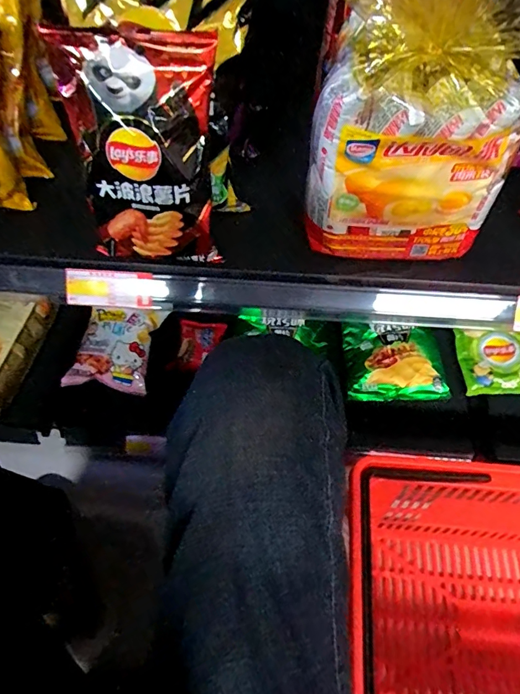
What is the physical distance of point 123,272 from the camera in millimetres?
487

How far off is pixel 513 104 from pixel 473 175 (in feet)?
0.209

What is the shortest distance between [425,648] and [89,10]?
887 millimetres

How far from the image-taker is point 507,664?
2.106 ft

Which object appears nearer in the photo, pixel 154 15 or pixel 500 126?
pixel 500 126

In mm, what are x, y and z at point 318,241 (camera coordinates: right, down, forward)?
(64, -114, 476)

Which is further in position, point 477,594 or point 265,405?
point 477,594

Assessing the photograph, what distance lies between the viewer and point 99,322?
77.1 centimetres

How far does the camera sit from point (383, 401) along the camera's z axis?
2.466 ft

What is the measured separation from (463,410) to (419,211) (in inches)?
17.69

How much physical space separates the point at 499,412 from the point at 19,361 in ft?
2.649

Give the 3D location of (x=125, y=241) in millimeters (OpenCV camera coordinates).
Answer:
(-138, -109, 461)

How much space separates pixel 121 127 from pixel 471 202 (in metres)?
0.319

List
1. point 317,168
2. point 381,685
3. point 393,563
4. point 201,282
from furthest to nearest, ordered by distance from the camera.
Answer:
point 393,563 → point 381,685 → point 201,282 → point 317,168

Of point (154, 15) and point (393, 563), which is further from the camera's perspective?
point (393, 563)

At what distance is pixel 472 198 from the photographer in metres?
0.398

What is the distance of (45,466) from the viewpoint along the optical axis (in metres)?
0.797

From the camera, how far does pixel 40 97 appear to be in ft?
1.788

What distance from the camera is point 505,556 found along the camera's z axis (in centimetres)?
71.0

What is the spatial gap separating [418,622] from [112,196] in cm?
71.9

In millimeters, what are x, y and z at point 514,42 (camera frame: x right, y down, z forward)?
(172, -206, 290)

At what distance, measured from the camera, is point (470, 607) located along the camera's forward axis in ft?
2.225

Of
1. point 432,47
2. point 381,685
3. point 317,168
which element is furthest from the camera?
point 381,685
